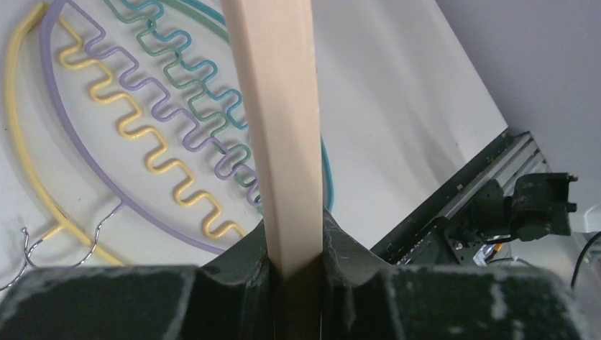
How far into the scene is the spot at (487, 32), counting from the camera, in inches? ~26.7 in
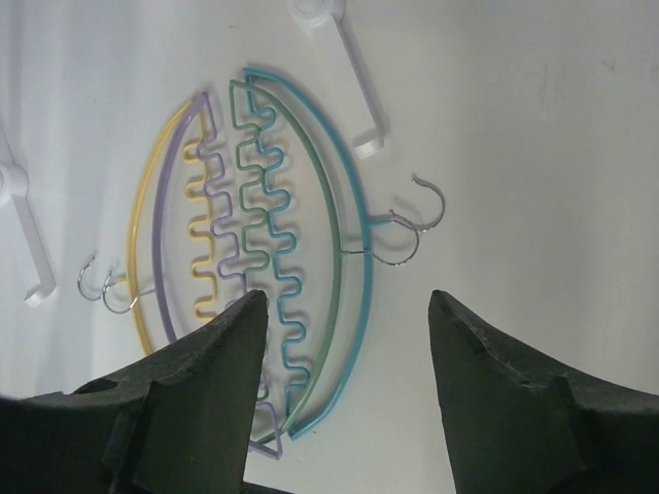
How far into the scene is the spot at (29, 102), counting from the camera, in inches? ~26.0 in
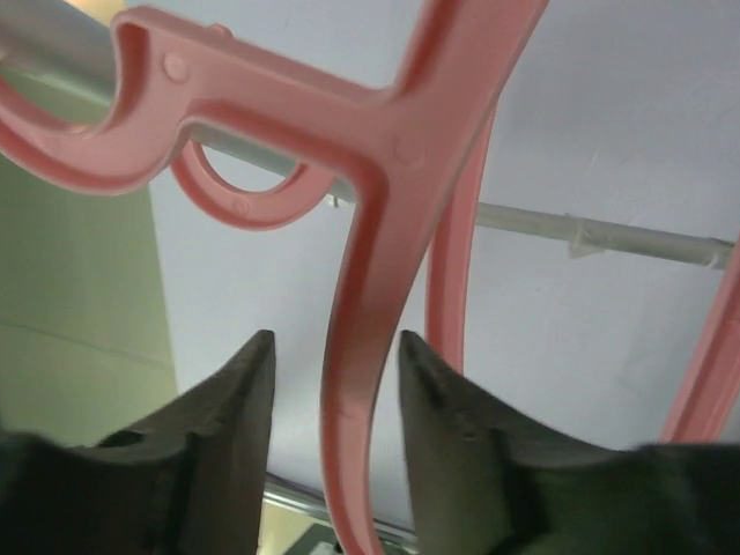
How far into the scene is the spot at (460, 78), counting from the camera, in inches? ~4.0 in
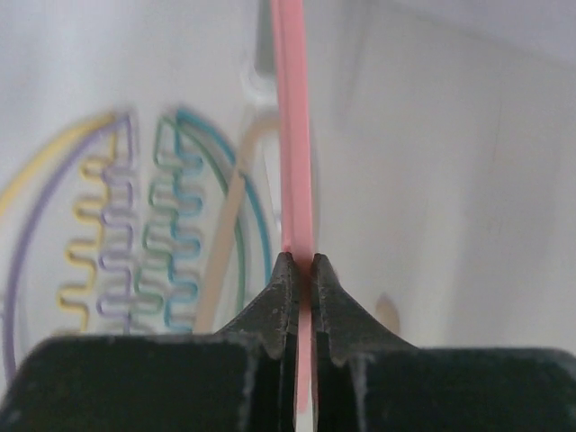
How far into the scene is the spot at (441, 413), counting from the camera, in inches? ~1.2 in
